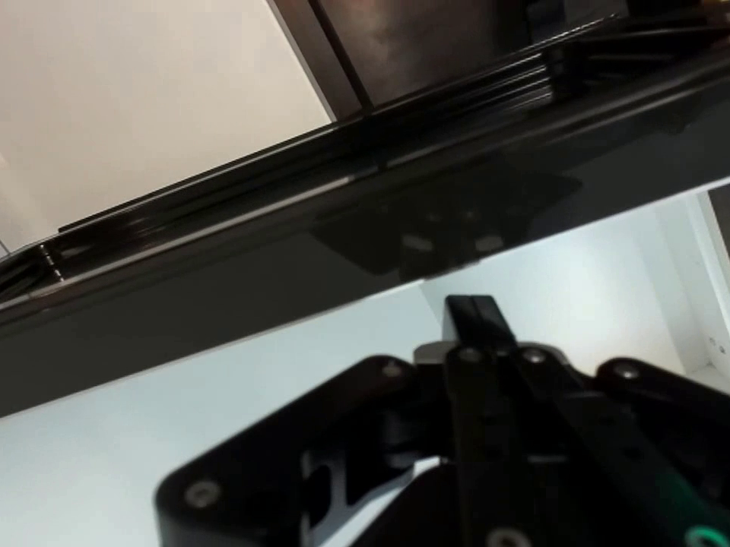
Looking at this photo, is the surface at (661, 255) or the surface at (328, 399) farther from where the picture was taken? the surface at (661, 255)
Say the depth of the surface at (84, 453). 58.1 centimetres
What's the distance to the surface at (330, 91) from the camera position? 52.8 centimetres
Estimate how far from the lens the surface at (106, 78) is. 43.2 centimetres
